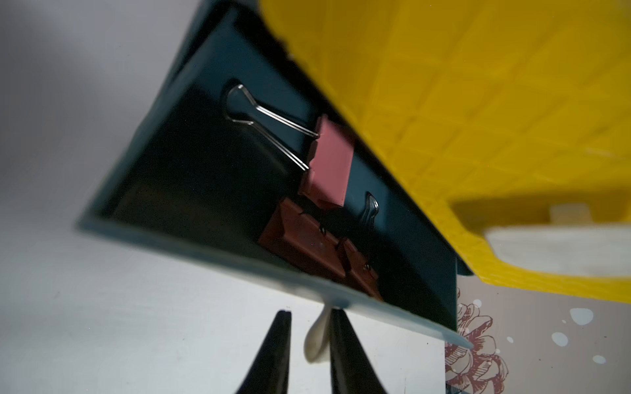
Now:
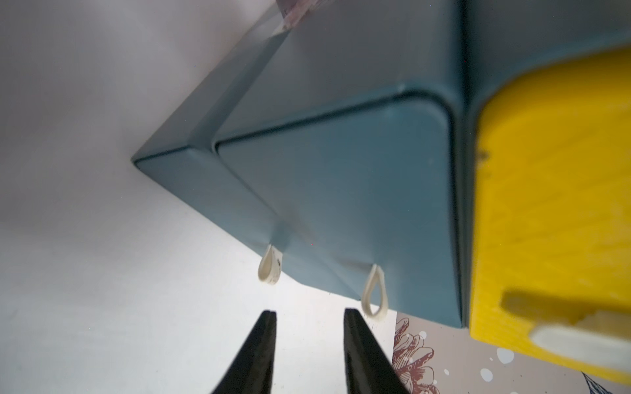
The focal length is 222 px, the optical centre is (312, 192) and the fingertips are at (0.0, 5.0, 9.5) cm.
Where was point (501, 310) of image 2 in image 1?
[470, 235]
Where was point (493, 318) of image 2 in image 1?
[476, 249]
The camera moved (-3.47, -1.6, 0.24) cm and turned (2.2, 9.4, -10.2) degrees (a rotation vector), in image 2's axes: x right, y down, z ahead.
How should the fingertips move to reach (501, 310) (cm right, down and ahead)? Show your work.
Same point in image 1: (470, 235)
Lens distortion: small
With the camera's turn undone = (470, 235) rotated by (-2.2, -9.4, 10.2) degrees = (412, 262)
Disparity in x = 412 - 501 = -89 px
Pixels from centre = 412 - 312 = 100 px
Depth = (focal length * move right - pixels from centre * move ahead) / disparity = (222 * (-3.47) - 100 * 0.24) / (-89) = (-770.34 - 24) / (-89) = -794.34 / (-89) = 8.9 cm
Right of the camera ~ 7.6 cm
Down from the camera ~ 4.5 cm
From the fingertips = (right, down, depth) - fingertips = (7.6, 4.5, 8.9) - (0.0, 5.0, 9.5) = (7.6, -0.5, -0.6) cm
Between the fingers? no
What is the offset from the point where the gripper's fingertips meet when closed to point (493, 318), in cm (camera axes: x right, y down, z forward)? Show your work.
Same point in image 1: (476, 249)
Lens distortion: small
With the camera's turn undone = (476, 249) rotated by (-2.2, -9.4, 10.2) degrees = (415, 275)
Disparity in x = 415 - 493 = -78 px
Pixels from centre = 415 - 312 = 103 px
Depth = (focal length * move right - pixels from centre * move ahead) / disparity = (222 * (-3.47) - 103 * 0.24) / (-78) = (-770.34 - 24.72) / (-78) = -795.06 / (-78) = 10.2 cm
Right of the camera ~ 8.4 cm
Down from the camera ~ 5.5 cm
From the fingertips = (right, down, depth) - fingertips = (8.4, 5.5, 10.2) - (0.0, 5.0, 9.5) = (8.4, 0.5, 0.7) cm
Between the fingers? no
